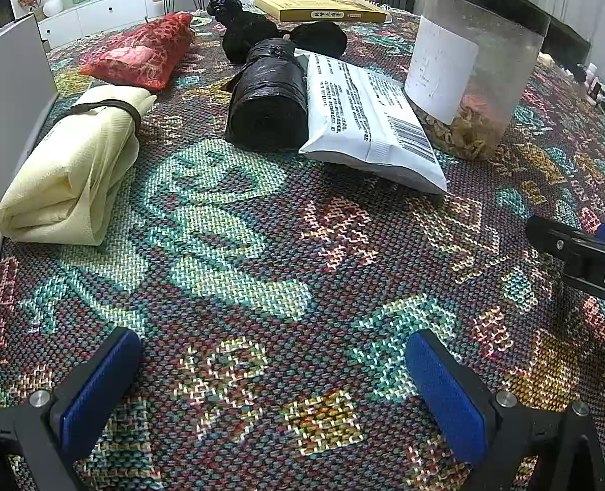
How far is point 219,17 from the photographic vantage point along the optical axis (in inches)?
10.64

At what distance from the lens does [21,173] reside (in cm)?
10.0

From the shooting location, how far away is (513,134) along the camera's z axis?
0.224 meters

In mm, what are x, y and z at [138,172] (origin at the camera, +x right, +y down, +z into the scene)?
(-88, -40, 149)

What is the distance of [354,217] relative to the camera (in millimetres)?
142

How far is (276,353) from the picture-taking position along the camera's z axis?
0.103 metres

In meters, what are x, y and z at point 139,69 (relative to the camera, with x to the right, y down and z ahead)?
(-0.119, -0.133, 0.183)

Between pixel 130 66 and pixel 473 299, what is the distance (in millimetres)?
264

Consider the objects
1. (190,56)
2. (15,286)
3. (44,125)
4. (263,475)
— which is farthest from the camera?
(190,56)

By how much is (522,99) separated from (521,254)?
0.287 metres

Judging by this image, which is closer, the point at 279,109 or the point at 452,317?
the point at 452,317

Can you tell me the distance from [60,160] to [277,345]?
0.113 metres

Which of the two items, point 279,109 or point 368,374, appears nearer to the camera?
point 368,374

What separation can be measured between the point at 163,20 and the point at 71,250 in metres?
0.228

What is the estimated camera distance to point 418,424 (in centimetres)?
9.1

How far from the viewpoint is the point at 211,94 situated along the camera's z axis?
0.201 metres

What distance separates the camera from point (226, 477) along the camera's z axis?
2.99 inches

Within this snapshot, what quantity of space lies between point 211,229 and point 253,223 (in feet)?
0.060

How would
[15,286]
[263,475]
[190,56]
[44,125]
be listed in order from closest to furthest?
[263,475], [15,286], [44,125], [190,56]

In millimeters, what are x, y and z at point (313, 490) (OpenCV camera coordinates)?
(6, 77, 76)

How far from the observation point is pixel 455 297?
0.122 metres

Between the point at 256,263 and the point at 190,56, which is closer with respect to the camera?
the point at 256,263

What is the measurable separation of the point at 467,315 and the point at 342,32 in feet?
0.781
